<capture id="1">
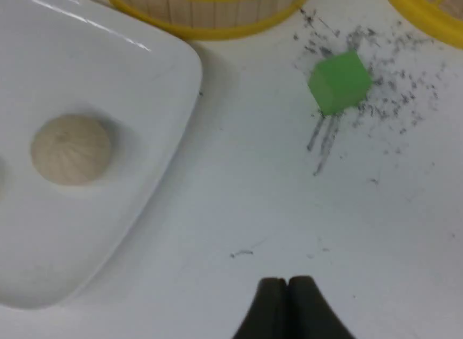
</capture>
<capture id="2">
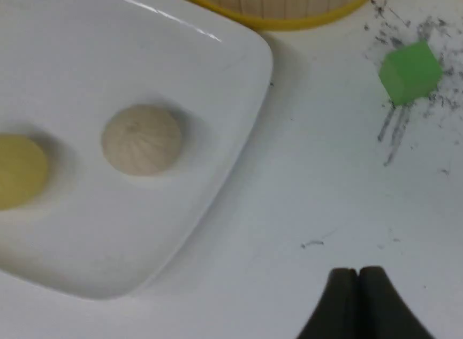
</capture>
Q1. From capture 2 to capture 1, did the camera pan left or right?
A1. right

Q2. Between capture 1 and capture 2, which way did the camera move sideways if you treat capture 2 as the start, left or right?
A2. right

